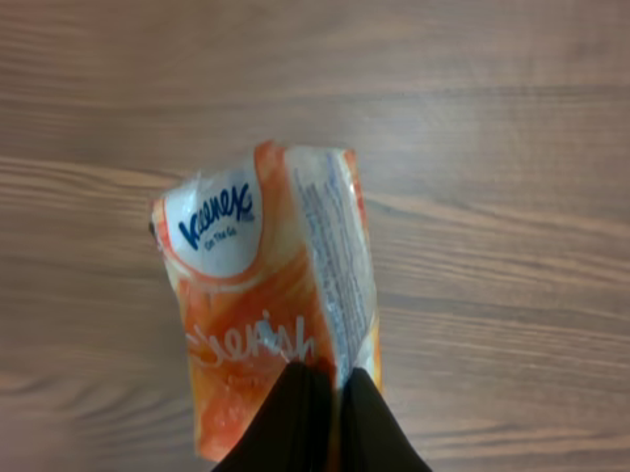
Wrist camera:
### Are the camera and the point at (204,319) separated by more than 250 millimeters?
A: Yes
B: No
B: No

### Which lies at the greater depth: the point at (192,282) or the point at (441,87)?
A: the point at (441,87)
B: the point at (192,282)
A: the point at (441,87)

### What's the camera depth reading for the point at (71,126)?
A: 304 millimeters
B: 104 millimeters
C: 178 millimeters
D: 61 millimeters
A: 304 millimeters

### Is distance camera to the point at (103,405) smaller than 400 millimeters?
A: No
B: Yes
B: Yes

